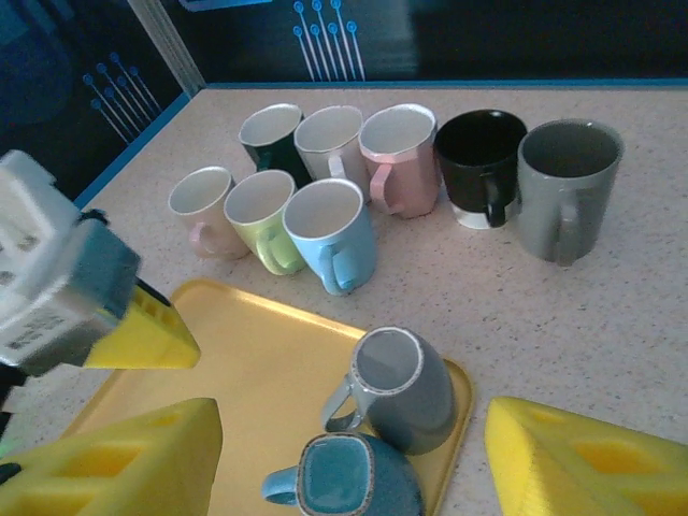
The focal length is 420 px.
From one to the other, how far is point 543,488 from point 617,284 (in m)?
0.39

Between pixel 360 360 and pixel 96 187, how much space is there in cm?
72.8

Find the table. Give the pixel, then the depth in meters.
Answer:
(613,324), 0.368 meters

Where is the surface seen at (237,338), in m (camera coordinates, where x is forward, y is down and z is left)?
(0.469, 0.084, 0.121)

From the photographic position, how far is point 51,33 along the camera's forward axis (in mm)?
708

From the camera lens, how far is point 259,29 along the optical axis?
0.78 metres

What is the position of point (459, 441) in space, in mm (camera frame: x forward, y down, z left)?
(334, 143, -91)

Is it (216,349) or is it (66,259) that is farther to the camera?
(216,349)

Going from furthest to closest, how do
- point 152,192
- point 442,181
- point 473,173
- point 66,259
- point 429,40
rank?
point 152,192 → point 429,40 → point 442,181 → point 473,173 → point 66,259

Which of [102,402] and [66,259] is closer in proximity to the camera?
[66,259]

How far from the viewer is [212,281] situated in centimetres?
52.2

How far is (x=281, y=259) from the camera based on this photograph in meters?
0.46

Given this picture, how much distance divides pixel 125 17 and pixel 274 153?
1.905 ft

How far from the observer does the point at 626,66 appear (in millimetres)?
565

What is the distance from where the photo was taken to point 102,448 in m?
0.07

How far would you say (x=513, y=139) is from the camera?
418mm

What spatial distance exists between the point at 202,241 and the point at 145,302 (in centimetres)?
24.7

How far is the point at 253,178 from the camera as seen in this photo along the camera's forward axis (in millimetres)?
476
